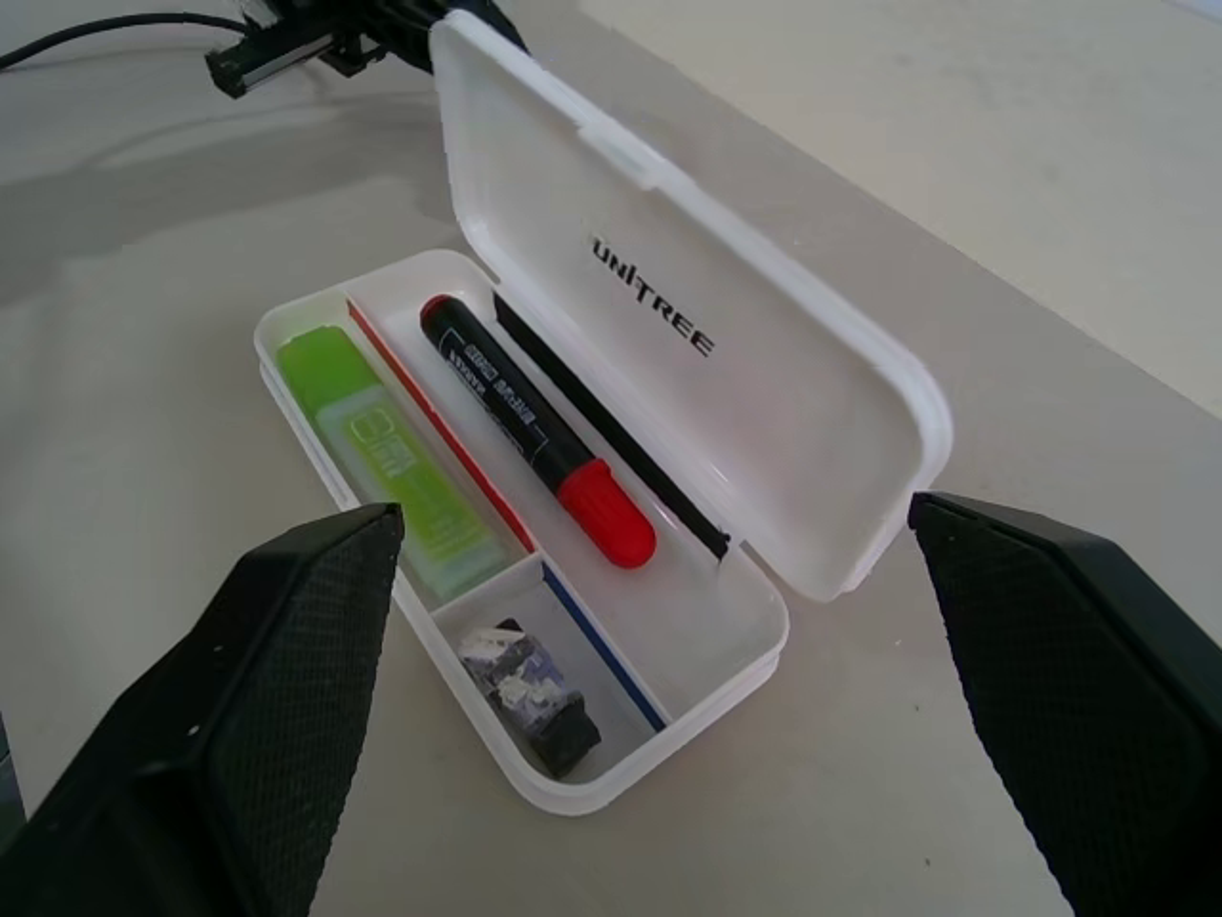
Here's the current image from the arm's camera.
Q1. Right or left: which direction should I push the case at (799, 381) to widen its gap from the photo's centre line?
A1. Right

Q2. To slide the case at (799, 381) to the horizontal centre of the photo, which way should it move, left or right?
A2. Left

